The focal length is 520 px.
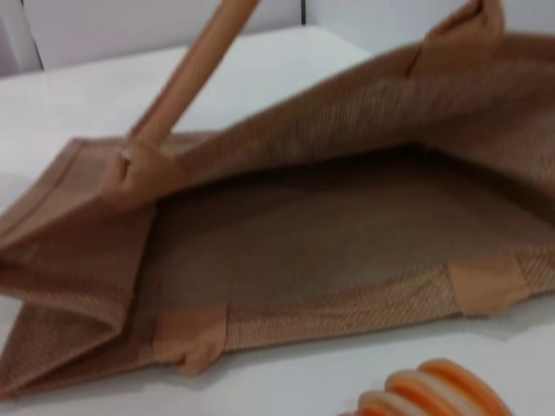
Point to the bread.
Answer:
(438, 394)

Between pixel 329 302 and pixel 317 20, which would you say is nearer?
pixel 329 302

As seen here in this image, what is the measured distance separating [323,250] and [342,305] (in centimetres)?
4.5

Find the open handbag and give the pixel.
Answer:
(347,235)

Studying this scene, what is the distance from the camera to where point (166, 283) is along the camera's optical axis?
0.281m

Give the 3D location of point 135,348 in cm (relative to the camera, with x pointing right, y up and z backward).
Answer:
(-6.8, -6.5, -24.4)

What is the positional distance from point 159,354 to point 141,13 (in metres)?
0.649

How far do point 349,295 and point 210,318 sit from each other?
0.070m

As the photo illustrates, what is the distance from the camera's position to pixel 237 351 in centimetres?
24.4

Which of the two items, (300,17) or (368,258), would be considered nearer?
(368,258)

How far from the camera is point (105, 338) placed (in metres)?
0.241

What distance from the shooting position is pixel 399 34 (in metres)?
0.625

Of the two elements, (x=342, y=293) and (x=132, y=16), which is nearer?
(x=342, y=293)

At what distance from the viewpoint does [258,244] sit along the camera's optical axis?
1.009 ft

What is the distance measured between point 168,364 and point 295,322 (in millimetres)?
61

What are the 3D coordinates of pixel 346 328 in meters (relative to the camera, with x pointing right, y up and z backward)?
(0.030, -0.056, -0.248)

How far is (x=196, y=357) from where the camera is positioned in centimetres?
23.6

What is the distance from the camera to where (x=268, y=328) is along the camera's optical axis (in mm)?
251

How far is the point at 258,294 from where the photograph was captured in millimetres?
271
